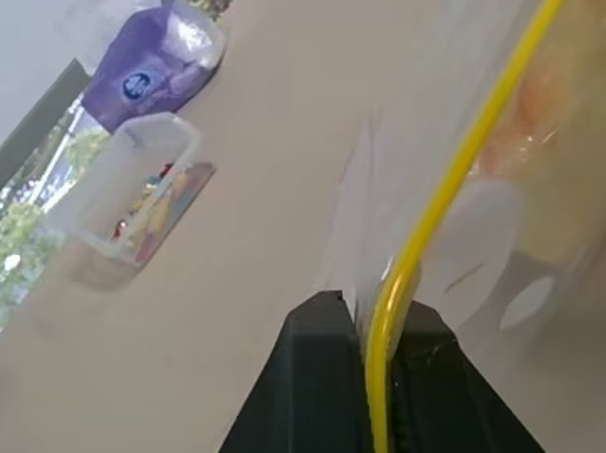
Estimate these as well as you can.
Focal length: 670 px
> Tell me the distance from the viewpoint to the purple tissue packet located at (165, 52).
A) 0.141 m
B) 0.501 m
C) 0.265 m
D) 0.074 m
B
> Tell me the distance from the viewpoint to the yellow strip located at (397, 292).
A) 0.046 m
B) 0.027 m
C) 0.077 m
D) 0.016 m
C
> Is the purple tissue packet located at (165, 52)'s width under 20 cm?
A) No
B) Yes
B
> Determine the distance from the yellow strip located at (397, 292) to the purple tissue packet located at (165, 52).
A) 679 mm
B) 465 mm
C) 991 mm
B
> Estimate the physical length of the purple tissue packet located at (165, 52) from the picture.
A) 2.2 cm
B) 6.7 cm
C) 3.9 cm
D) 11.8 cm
D
